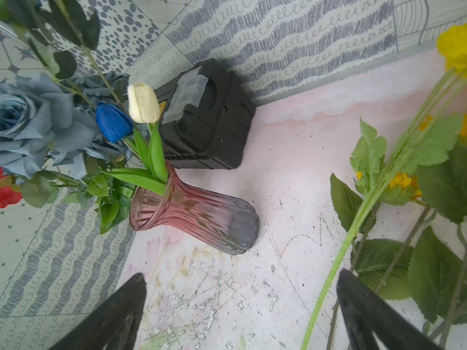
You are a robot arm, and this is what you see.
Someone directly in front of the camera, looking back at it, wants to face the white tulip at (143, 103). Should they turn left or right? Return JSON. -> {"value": "right"}
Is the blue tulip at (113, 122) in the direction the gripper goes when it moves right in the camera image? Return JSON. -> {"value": "no"}
